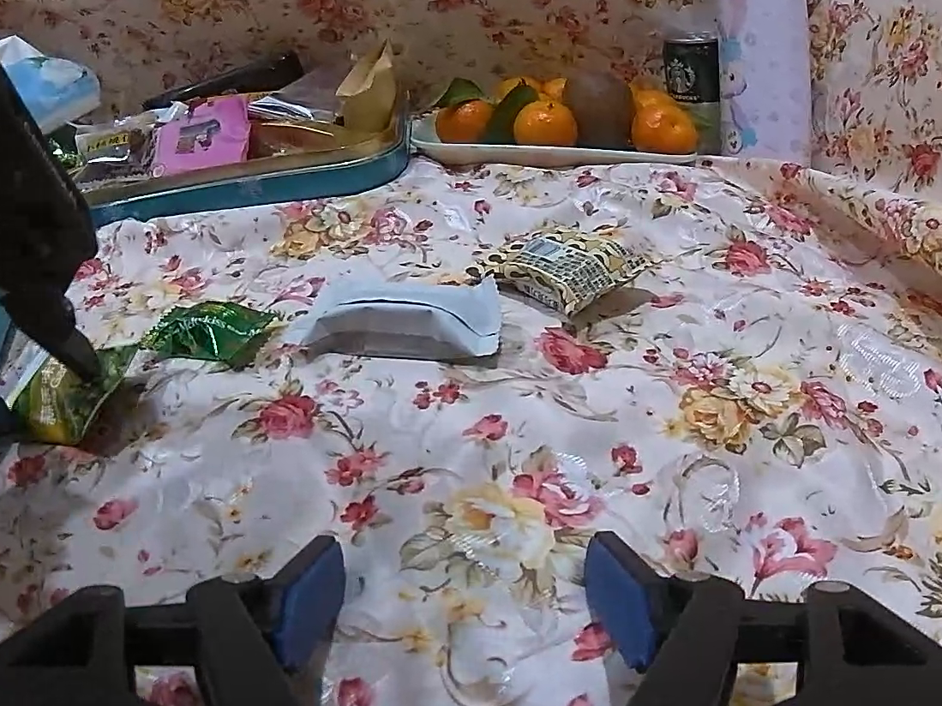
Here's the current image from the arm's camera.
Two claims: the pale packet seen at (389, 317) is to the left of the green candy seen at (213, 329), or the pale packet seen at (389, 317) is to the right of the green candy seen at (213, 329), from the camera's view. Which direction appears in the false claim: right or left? Left
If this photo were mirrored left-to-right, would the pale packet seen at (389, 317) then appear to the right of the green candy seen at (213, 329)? No
